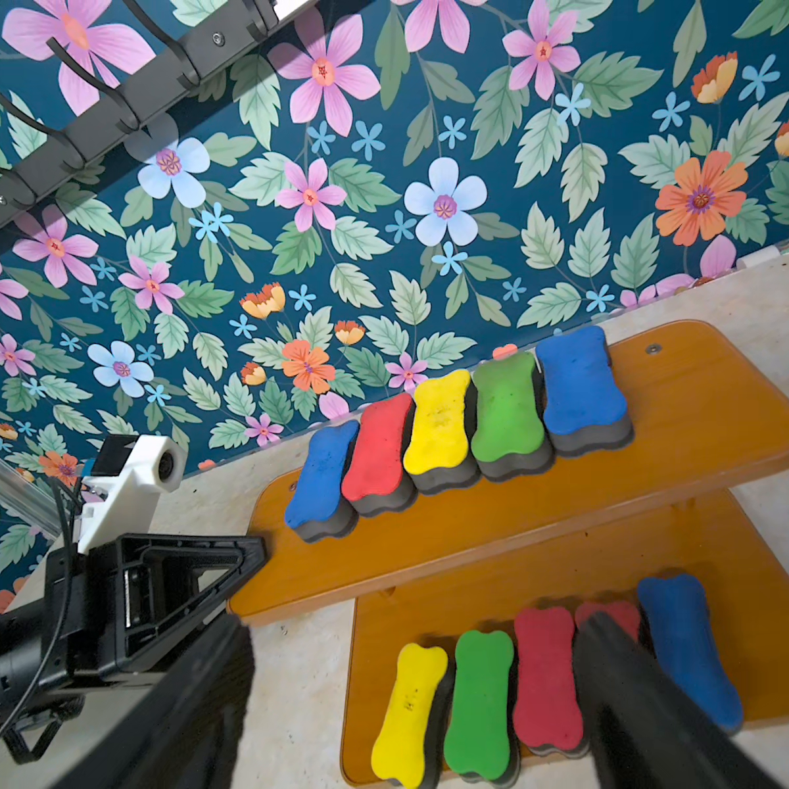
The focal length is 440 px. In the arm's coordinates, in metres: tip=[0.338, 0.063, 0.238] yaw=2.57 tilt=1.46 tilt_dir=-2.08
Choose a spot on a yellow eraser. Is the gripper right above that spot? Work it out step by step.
Yellow eraser: at (409, 711)
Spot straight below the gripper: below the picture
Offset right in the picture ≈ -0.092 m
Offset up in the picture ≈ 0.069 m
Picture right, in the arm's axes = (cos(yaw), sin(yaw)) = (cos(2.57), sin(2.57)) = (-0.841, 0.541)
Picture up, in the arm's axes = (-sin(yaw), cos(yaw)) = (-0.541, -0.841)
Move = offset right × picture right + offset up × picture up = -0.092 × (-0.841, 0.541) + 0.069 × (-0.541, -0.841) = (0.040, -0.108) m
Target = tip + move = (0.338, 0.063) + (0.040, -0.108) = (0.378, -0.045) m
Distance to move = √(0.040² + (-0.108)²) = 0.115 m
Lined up (within 0.02 m)? 0.115 ≥ 0.02, so no
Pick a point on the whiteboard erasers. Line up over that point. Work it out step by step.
Whiteboard erasers: at (438, 430)
Spot straight below the gripper: below the picture
Offset right in the picture ≈ -0.008 m
Offset up in the picture ≈ 0.131 m
Picture right, in the arm's axes = (cos(yaw), sin(yaw)) = (cos(2.57), sin(2.57)) = (-0.841, 0.541)
Picture up, in the arm's axes = (-sin(yaw), cos(yaw)) = (-0.541, -0.841)
Move = offset right × picture right + offset up × picture up = -0.008 × (-0.841, 0.541) + 0.131 × (-0.541, -0.841) = (-0.064, -0.114) m
Target = tip + move = (0.338, 0.063) + (-0.064, -0.114) = (0.274, -0.051) m
Distance to move = √((-0.064)² + (-0.114)²) = 0.131 m
Lined up to begin with (within 0.02 m)? 0.131 ≥ 0.02, so no
